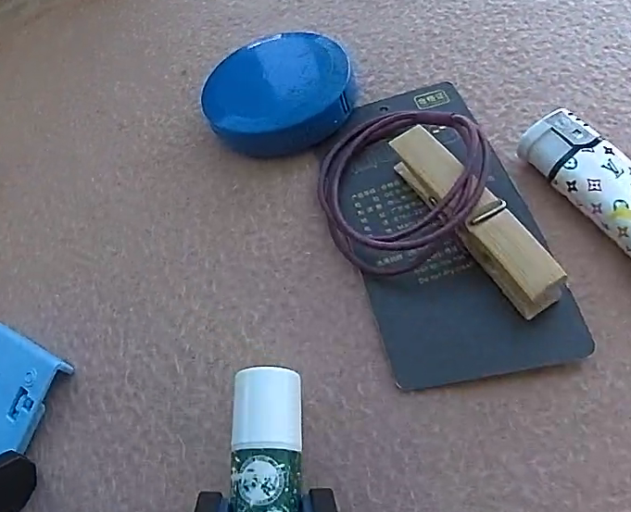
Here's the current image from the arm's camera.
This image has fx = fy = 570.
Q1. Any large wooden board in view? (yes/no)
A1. no

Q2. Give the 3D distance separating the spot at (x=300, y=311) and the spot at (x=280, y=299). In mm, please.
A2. I get 7 mm.

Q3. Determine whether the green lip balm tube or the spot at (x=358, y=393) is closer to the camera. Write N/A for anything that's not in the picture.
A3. Should be the green lip balm tube.

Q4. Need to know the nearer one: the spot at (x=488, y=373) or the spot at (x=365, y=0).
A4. The spot at (x=488, y=373) is closer to the camera.

